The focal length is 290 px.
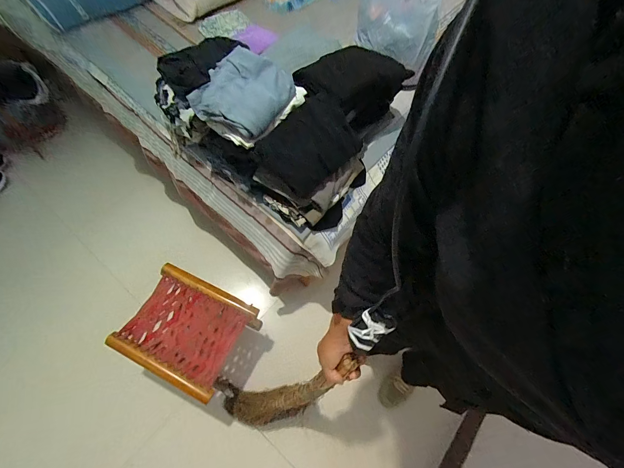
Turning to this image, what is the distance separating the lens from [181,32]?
3.796ft

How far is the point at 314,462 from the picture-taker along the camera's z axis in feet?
3.228

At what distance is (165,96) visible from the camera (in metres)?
0.766

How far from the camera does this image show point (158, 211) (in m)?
1.620

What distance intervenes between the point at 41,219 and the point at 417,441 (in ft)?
6.477

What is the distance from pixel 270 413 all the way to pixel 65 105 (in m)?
1.698

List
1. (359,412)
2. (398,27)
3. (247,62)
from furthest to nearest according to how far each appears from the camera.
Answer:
(359,412), (398,27), (247,62)

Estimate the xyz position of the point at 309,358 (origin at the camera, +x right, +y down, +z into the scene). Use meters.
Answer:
(-0.009, 0.480, 1.127)

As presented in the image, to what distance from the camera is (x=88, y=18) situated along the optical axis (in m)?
1.048

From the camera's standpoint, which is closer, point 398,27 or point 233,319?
point 233,319

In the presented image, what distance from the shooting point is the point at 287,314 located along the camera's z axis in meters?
1.187

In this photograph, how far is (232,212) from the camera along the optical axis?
0.908 m

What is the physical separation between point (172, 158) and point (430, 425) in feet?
4.219

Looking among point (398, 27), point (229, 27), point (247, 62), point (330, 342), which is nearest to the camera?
point (330, 342)

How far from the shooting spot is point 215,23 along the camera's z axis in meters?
1.132

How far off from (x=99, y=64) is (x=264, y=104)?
0.696 meters

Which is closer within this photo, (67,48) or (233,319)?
(233,319)

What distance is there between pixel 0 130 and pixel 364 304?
5.563ft

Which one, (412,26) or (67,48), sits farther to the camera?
(67,48)

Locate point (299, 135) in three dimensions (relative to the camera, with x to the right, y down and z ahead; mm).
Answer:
(-34, -261, 774)

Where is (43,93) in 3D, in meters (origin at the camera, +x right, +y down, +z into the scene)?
(-1.255, -0.658, 1.364)

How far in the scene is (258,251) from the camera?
947 mm

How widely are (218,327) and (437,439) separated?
2.845 feet
